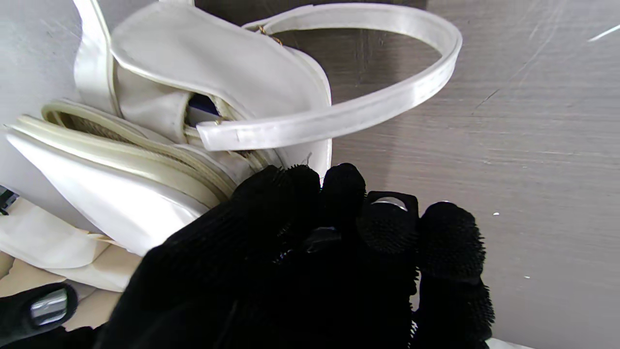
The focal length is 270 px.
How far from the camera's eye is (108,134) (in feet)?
0.357

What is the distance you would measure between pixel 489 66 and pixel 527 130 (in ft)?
0.156

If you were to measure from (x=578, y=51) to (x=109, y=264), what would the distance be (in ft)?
3.432

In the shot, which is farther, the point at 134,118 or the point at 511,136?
the point at 511,136

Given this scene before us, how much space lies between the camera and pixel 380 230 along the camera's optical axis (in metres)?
0.098

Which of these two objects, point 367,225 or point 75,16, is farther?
point 75,16

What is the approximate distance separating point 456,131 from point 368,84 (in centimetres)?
6.0

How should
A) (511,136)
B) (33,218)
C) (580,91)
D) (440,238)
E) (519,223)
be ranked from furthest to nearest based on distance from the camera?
1. (33,218)
2. (519,223)
3. (511,136)
4. (580,91)
5. (440,238)

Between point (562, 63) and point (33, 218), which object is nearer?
point (562, 63)

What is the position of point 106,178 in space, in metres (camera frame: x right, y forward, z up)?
(-0.077, 0.103, 0.003)

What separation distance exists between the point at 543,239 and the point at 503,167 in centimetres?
9.6

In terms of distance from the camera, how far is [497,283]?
0.974 ft

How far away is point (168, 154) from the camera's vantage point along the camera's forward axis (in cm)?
10.8

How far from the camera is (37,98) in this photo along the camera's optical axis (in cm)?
28.0

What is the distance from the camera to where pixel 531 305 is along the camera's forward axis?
0.312 meters

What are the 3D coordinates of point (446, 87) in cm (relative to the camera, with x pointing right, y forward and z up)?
(7.5, 13.8, 5.1)

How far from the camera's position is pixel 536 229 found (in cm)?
20.3

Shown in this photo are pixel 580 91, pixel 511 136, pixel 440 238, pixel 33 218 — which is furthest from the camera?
pixel 33 218

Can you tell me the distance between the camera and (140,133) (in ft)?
0.348

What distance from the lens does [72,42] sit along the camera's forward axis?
0.645 feet

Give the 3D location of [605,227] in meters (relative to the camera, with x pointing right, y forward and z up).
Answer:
(0.209, 0.179, -0.029)

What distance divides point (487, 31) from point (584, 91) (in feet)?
0.181

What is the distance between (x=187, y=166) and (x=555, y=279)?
1.118 feet
